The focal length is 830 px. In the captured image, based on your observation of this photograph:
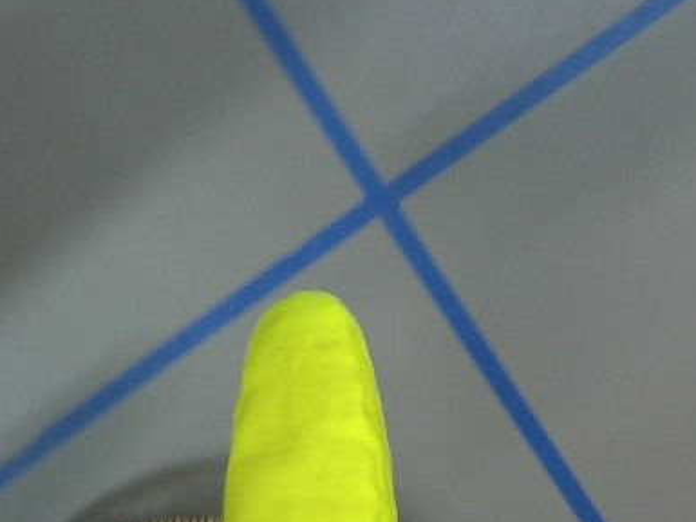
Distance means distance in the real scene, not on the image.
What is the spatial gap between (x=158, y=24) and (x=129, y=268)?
0.113 meters

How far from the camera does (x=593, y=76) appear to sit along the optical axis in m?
0.410

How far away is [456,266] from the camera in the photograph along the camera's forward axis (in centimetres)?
40.4

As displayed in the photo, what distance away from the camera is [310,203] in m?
0.390

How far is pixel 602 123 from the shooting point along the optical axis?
412mm

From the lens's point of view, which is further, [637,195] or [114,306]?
[637,195]

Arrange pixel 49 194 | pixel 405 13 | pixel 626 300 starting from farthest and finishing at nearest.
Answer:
pixel 626 300 → pixel 405 13 → pixel 49 194

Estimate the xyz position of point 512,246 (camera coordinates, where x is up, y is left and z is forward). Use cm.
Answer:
(0.7, -7.8, 40.9)

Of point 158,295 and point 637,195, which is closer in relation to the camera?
point 158,295

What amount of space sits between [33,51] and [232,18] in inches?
3.61

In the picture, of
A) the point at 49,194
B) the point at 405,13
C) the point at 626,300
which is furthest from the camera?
the point at 626,300

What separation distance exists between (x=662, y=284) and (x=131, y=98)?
0.884 ft

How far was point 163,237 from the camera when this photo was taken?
379 millimetres

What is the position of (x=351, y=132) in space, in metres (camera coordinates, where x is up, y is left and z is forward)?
(0.060, -0.001, 0.391)

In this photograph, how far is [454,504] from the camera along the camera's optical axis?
0.410m

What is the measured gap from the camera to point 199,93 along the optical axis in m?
0.379

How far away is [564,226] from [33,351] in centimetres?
25.7

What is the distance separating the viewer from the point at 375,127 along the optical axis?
393mm

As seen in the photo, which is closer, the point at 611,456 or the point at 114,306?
the point at 114,306

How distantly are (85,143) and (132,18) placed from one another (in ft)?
0.200

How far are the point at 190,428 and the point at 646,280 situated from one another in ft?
0.756

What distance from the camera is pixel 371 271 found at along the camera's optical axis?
1.298 feet

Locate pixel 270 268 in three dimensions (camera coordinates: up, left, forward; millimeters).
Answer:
(-3, 36, 388)
